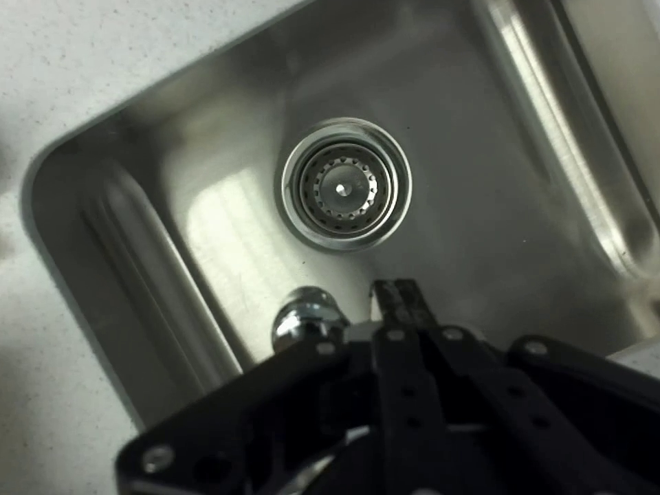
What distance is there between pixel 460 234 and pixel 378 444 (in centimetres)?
38.7

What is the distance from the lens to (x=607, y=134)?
1.326 ft

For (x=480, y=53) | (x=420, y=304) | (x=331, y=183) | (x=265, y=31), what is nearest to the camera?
(x=420, y=304)

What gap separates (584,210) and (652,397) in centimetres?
36.2

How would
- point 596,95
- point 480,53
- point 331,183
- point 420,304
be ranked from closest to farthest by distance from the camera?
point 420,304, point 596,95, point 480,53, point 331,183

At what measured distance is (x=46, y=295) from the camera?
0.308 m

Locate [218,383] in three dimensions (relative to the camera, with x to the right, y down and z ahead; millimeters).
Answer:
(-100, 121, 443)

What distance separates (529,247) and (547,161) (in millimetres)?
74

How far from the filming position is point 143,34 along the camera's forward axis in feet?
0.951

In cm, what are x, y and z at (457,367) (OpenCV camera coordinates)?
(2.8, 2.7, 11.5)

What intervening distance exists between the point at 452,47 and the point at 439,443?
0.408 m

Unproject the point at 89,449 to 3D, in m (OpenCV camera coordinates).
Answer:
(-0.157, 0.132, 0.319)

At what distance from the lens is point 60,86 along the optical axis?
294 millimetres

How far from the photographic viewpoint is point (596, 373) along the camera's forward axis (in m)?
0.114

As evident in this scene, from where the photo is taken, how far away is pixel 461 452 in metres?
0.091

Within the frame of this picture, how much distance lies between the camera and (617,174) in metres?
0.411

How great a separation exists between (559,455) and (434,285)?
0.390 meters

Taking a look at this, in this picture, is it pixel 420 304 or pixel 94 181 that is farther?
pixel 94 181

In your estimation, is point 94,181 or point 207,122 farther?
point 207,122

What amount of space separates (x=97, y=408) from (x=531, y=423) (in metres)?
0.300

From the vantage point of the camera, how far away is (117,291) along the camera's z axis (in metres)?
0.404

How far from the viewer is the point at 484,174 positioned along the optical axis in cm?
44.7
